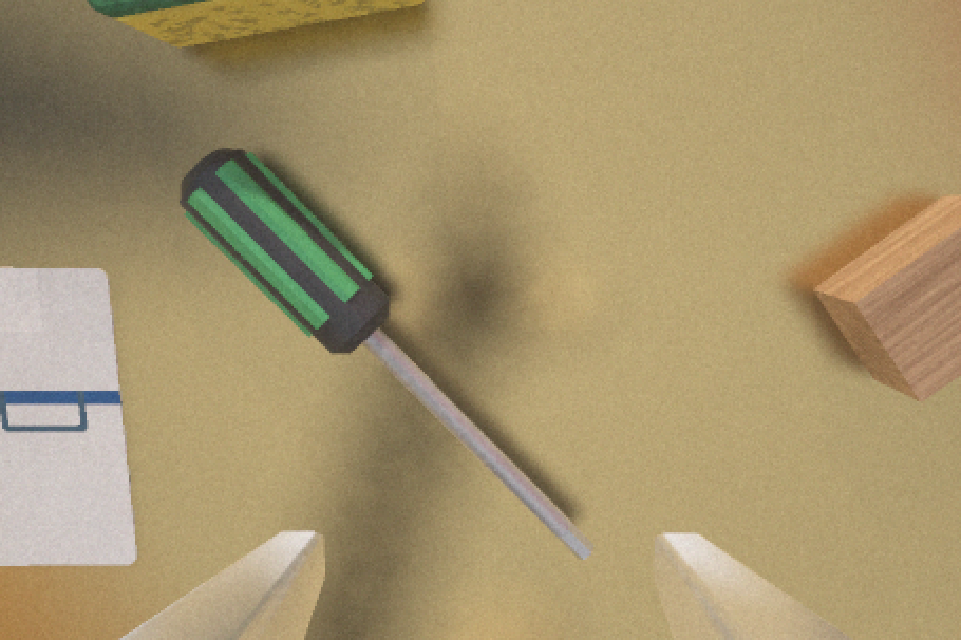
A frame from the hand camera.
the screwdriver vert. offset from the tool axis, wrist cam = Up 33 millimeters
the block at 936,294 vert. offset from the tool axis, wrist cam = Up 33 millimeters
the point at 176,106 vert. offset from the tool axis, wrist cam = Up 79 millimeters
the block at 936,294 sideways correction = Right 108 millimeters
the card left/right of gripper = Left
the screwdriver lateral displacement from the fingertips = Left 38 millimeters
the point at 176,106 lateral position vs fingertips = Left 80 millimeters
